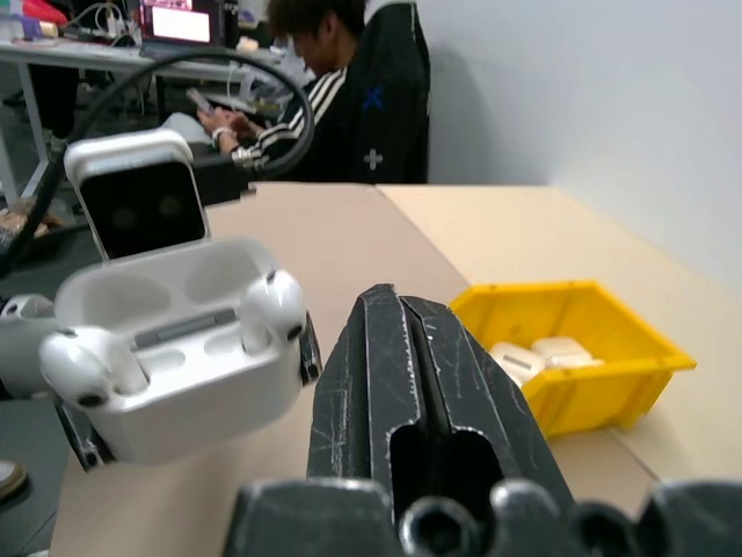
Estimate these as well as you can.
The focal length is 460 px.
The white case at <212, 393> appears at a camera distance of 12.5 centimeters.
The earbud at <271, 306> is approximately 1.9 centimeters in width.
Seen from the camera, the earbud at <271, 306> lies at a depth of 12.1 centimeters.
